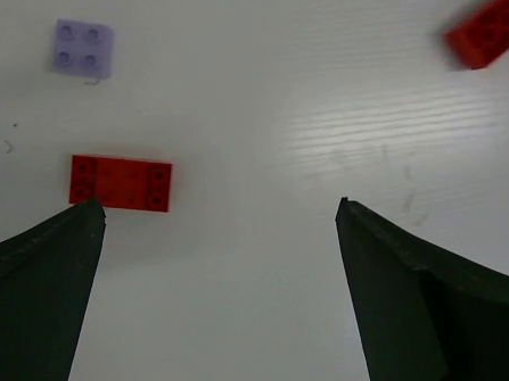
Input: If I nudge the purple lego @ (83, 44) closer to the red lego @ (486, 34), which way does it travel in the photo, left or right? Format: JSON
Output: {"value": "right"}
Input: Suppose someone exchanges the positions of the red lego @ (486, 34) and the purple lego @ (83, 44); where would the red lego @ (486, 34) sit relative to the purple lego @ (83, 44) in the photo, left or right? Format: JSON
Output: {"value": "left"}
